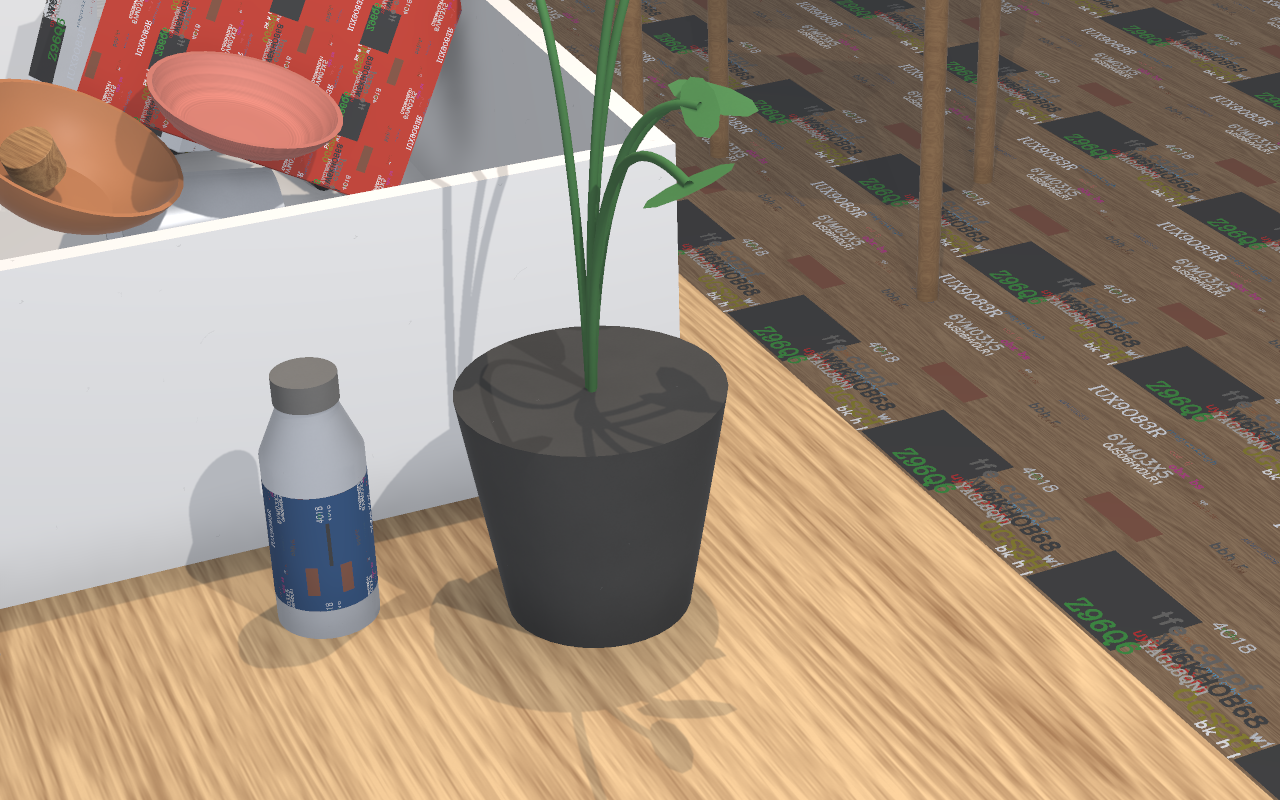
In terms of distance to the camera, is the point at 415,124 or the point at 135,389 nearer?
the point at 135,389

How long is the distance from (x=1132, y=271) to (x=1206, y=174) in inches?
13.41

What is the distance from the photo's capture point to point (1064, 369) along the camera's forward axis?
2748mm

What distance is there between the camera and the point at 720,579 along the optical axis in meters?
1.102

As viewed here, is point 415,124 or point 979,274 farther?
point 979,274

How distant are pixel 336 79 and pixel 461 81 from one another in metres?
0.077

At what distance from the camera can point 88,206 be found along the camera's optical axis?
1.314 m

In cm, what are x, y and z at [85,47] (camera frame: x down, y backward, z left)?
(-22.5, -149.5, 35.5)

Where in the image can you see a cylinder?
[33, 159]

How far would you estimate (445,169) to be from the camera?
1477mm

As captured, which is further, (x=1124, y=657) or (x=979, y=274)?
(x=979, y=274)

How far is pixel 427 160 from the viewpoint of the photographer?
1.512 m

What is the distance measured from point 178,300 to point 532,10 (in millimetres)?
2916

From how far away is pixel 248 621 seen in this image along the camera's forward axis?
108.3 cm

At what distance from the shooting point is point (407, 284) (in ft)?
3.632

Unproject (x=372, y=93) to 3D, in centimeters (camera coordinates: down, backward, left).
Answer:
(-18.1, -137.8, 15.8)

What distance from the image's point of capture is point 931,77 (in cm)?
277.2

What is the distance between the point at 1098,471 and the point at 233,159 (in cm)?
126.6
